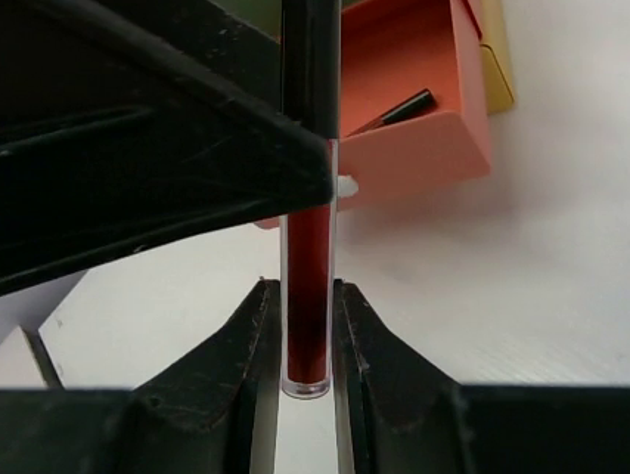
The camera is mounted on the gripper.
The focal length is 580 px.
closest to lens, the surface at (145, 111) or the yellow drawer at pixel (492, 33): surface at (145, 111)
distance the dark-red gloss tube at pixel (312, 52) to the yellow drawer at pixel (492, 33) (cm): 36.6
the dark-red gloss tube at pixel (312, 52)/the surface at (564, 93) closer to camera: dark-red gloss tube at pixel (312, 52)
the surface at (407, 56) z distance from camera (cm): 44.8
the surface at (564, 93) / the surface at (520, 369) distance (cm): 22.5
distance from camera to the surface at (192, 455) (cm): 4.8
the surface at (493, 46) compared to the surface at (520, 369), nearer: surface at (520, 369)
